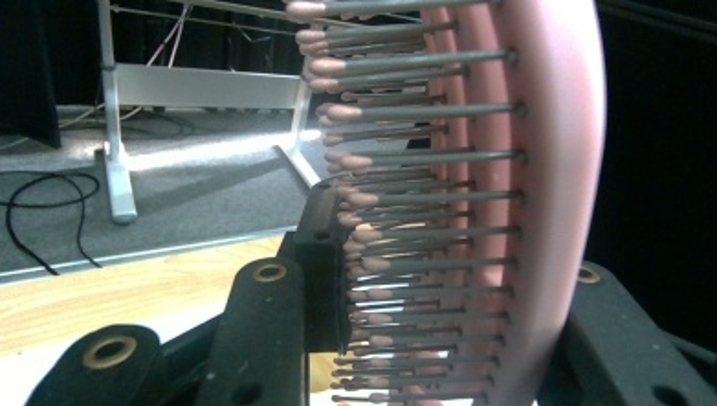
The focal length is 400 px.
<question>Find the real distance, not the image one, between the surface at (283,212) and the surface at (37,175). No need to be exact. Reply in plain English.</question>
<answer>Straight-line distance, the surface at (283,212) to the surface at (37,175): 3 ft.</answer>
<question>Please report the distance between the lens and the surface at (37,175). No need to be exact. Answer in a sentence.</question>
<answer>The z-distance from the camera to the surface at (37,175) is 5 ft.</answer>
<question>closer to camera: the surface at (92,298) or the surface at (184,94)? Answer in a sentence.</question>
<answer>Comparing the surface at (92,298) and the surface at (184,94), the smaller distance from the camera belongs to the surface at (92,298).</answer>
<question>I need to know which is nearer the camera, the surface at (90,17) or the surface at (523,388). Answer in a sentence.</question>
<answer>Looking at the surface at (90,17) and the surface at (523,388), what sits nearer the lens is the surface at (523,388).</answer>
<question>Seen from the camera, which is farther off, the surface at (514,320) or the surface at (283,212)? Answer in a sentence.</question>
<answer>In terms of distance to the camera, between the surface at (514,320) and the surface at (283,212) the larger belongs to the surface at (283,212).</answer>
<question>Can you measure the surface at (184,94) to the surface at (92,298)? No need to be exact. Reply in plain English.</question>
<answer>Straight-line distance, the surface at (184,94) to the surface at (92,298): 4 ft.</answer>
